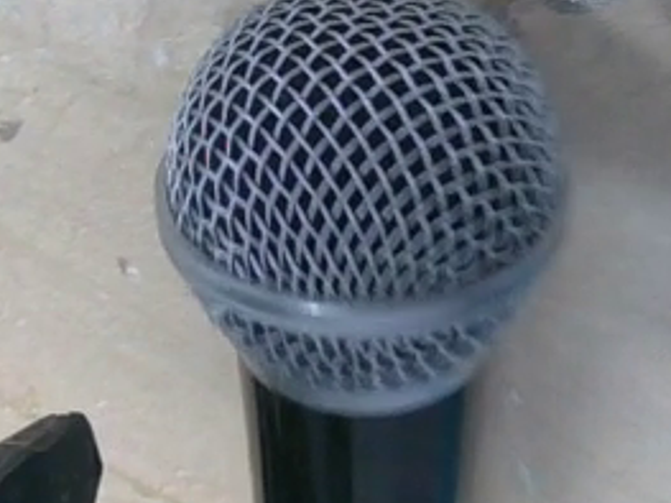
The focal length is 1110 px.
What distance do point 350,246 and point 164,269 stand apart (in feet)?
0.250

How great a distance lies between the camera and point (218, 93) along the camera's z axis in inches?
5.39

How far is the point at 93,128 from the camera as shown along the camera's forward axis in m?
0.183

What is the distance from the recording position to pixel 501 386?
190 millimetres

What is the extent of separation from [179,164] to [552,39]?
0.176 ft

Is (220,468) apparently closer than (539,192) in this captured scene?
No

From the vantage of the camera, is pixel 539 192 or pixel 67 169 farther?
pixel 67 169

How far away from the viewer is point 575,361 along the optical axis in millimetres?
182

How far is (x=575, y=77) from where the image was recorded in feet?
0.505

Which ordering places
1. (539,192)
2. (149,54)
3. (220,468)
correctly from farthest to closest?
(220,468) → (149,54) → (539,192)

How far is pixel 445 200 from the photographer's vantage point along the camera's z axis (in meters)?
0.127

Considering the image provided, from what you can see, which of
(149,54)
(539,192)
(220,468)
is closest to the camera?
(539,192)

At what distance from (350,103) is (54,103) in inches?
2.82

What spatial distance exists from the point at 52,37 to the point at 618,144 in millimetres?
88

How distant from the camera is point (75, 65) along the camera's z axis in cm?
17.7

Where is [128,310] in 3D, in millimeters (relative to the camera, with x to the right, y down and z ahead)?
(-37, 11, 204)

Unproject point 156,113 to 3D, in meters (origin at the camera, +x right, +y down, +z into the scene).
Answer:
(-0.028, -0.022, 0.178)

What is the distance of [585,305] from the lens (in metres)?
0.175

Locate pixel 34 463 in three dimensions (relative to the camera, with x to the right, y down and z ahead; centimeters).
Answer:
(-3.5, 2.5, 13.1)

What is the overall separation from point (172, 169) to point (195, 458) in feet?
0.317

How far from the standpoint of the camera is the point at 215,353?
20.5cm

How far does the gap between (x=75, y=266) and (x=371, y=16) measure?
90 millimetres

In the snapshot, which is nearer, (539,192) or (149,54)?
(539,192)
